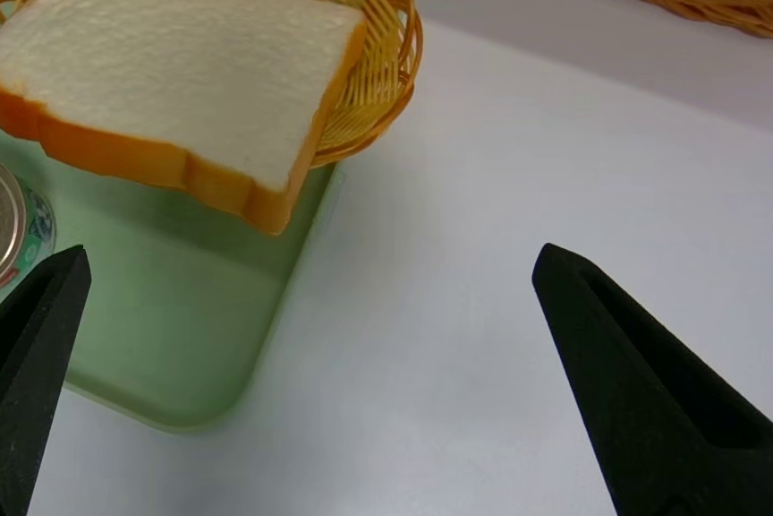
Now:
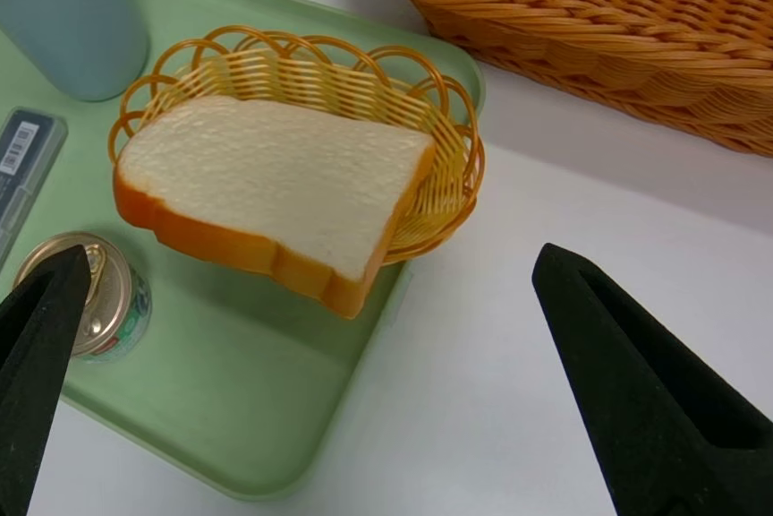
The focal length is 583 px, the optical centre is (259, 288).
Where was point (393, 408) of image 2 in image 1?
[330, 322]
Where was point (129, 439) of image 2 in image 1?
hidden
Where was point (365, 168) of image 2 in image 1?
[286, 54]
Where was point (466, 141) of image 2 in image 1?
[401, 17]
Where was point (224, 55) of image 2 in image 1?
out of view
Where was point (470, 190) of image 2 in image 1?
[406, 75]
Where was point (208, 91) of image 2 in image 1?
out of view
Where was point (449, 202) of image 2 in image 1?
[383, 91]
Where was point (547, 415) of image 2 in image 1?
[489, 318]
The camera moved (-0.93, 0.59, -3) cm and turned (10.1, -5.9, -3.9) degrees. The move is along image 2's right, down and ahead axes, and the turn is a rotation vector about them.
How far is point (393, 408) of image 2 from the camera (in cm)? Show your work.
In image 1: (330, 322)
Lens distortion: small
Corrected for the turn = (330, 322) rotated by (-10.1, 5.9, 3.9) degrees = (389, 436)
Parallax in y = 436 - 408 = 28 px
Pixels from centre = 436 - 288 = 148 px
Depth = (focal length × move down - pixels from centre × move ahead) / parallax = (583 × 0.59 - 148 × (-3)) / 28 = (343.97 - (-444)) / 28 = 787.97 / 28 = 28.1 cm
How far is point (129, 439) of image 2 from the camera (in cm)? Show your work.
In image 1: hidden, so can't triangulate
Depth ≈ 30.2 cm
